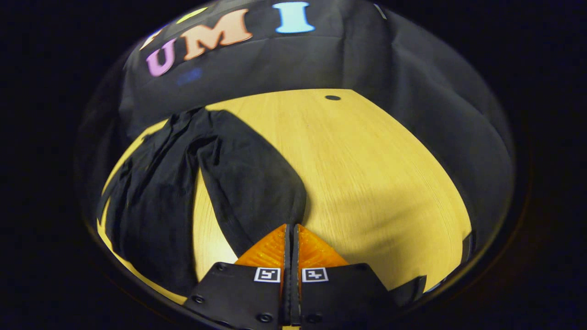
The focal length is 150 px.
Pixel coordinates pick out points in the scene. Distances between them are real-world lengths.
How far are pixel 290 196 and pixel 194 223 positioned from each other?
0.154 metres

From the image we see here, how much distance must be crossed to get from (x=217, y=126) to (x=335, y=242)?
0.390 meters

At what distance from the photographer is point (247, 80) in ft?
1.829

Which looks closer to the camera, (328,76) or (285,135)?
(285,135)

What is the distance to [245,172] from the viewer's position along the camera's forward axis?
0.750 ft

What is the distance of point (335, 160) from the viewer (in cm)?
25.2

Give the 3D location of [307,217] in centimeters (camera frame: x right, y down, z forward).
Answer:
(2.2, 5.5, 18.5)

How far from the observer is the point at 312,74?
0.528m

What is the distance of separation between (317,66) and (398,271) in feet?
2.642

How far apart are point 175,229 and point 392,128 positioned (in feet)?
1.774

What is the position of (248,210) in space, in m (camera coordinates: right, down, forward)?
(-0.055, 0.045, 0.189)

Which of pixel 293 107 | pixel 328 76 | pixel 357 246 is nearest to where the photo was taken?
pixel 357 246

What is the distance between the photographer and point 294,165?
0.249m

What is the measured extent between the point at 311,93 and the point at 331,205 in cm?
52.9

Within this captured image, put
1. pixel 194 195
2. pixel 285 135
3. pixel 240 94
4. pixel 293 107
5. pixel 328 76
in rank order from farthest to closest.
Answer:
1. pixel 240 94
2. pixel 328 76
3. pixel 293 107
4. pixel 285 135
5. pixel 194 195

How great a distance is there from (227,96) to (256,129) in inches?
19.96

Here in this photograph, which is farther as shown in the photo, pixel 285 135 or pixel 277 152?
pixel 285 135

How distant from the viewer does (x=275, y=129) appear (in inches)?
13.27

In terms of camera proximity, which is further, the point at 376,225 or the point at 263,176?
the point at 263,176

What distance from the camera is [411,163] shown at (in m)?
0.235

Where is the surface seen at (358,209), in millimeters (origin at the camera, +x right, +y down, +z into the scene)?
(93, 46, 186)

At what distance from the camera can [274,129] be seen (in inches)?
13.28

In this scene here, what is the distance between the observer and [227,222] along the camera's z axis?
0.173 meters
